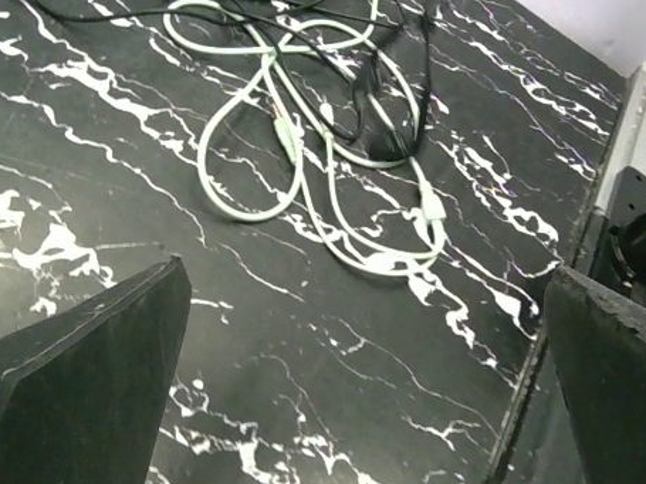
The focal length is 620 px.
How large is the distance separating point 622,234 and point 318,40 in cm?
26.6

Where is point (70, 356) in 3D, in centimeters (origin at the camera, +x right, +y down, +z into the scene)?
(-3.5, 1.6, 8.9)

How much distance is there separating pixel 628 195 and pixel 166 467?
456 mm

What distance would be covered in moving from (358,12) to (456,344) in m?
0.289

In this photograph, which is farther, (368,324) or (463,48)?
(463,48)

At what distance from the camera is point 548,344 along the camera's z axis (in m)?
0.115

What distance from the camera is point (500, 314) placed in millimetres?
375

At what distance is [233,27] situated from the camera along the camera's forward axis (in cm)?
43.2

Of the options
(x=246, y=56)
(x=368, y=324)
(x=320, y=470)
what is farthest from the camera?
(x=246, y=56)

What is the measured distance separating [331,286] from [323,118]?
0.112 m

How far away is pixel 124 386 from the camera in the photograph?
9.9 cm

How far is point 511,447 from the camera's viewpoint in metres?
0.329

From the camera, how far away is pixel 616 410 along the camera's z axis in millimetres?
84

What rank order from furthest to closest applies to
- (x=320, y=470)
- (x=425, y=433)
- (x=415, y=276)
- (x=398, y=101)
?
1. (x=398, y=101)
2. (x=415, y=276)
3. (x=425, y=433)
4. (x=320, y=470)

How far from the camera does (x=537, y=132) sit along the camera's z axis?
491 mm

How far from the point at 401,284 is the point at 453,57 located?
241mm

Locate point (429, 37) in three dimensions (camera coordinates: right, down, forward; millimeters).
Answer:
(91, -174, 510)

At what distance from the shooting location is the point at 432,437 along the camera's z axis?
0.317 m

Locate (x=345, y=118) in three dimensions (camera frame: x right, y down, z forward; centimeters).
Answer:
(1.6, -8.6, 42.2)

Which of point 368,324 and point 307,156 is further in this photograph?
point 307,156

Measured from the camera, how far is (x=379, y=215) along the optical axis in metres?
0.386

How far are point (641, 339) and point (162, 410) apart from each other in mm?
81

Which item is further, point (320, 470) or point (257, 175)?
point (257, 175)
